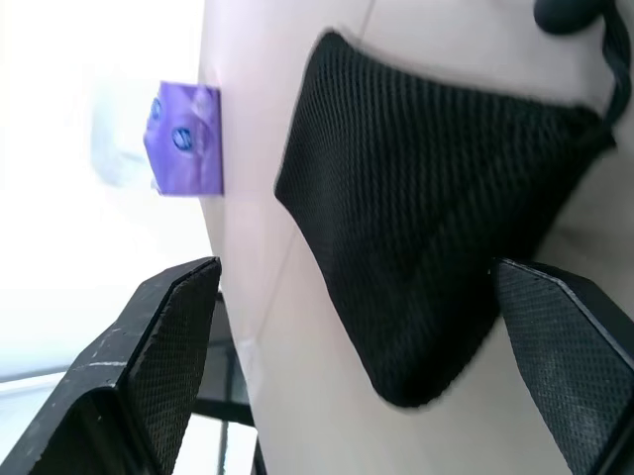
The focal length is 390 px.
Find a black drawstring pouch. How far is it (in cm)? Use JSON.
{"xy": [414, 178], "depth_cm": 10.7}
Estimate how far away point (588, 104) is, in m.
0.08
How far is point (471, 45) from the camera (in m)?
0.11
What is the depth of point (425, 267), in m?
0.10
